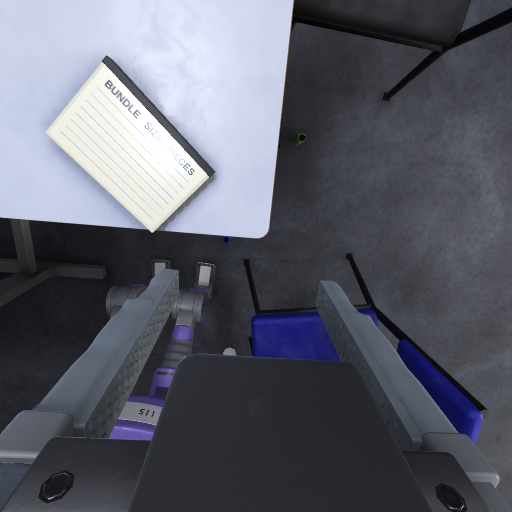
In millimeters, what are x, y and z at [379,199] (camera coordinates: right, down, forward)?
(531, -243, 1226)

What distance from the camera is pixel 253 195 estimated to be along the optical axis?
45.8 centimetres

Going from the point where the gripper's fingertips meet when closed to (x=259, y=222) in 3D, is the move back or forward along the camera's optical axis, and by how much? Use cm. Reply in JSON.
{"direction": "forward", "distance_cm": 30.6}

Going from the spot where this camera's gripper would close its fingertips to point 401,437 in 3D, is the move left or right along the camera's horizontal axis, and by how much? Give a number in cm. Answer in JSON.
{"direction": "right", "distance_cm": 4.4}

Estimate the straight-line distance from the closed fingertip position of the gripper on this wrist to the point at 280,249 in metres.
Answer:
1.130

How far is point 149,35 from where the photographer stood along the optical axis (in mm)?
385

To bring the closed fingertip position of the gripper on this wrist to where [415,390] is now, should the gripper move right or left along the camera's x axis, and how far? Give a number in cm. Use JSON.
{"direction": "right", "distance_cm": 5.3}

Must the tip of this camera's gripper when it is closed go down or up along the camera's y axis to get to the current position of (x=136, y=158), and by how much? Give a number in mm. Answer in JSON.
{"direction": "up", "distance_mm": 162}

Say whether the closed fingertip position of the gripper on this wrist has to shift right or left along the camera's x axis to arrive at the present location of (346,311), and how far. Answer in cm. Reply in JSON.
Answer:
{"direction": "right", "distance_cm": 4.6}

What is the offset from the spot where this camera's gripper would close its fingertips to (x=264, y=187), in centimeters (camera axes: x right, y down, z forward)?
(1.8, -12.8, 28.7)

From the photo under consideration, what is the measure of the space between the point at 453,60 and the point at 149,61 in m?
1.197

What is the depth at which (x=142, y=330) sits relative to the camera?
0.106 meters

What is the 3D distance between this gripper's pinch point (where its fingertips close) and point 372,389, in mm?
88

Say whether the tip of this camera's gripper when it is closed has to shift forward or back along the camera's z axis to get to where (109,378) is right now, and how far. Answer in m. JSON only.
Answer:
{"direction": "back", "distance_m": 0.085}

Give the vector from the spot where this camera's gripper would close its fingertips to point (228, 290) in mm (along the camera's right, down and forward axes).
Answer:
(-126, 145, 1184)

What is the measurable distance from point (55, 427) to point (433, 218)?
146.8cm

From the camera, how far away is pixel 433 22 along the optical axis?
0.615 m

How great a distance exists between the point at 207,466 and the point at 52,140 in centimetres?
53.1

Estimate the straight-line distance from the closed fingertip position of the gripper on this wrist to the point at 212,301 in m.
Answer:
1.235

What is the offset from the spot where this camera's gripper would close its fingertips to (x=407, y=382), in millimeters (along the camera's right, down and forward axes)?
(53, 22, -76)
